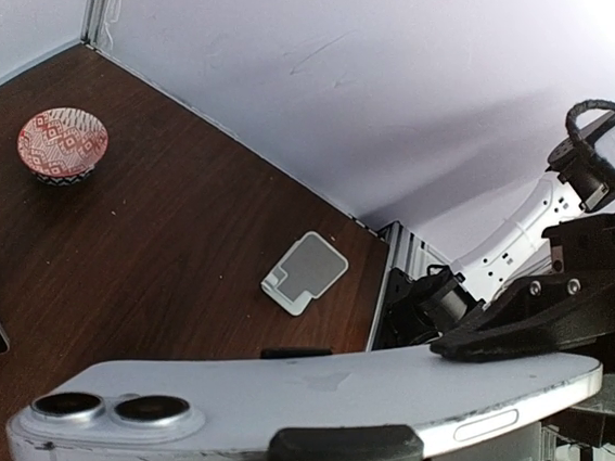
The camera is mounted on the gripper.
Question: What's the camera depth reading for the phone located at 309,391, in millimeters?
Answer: 79 millimetres.

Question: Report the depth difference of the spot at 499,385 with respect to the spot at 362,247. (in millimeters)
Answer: -538 millimetres.

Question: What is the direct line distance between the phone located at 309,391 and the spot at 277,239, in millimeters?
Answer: 453 millimetres.

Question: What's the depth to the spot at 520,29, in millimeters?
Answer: 414 millimetres.

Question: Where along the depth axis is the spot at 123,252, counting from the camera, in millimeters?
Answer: 397 millimetres.

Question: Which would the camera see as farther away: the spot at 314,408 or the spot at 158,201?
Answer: The spot at 158,201.

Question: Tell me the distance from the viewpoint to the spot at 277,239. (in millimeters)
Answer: 529 millimetres.

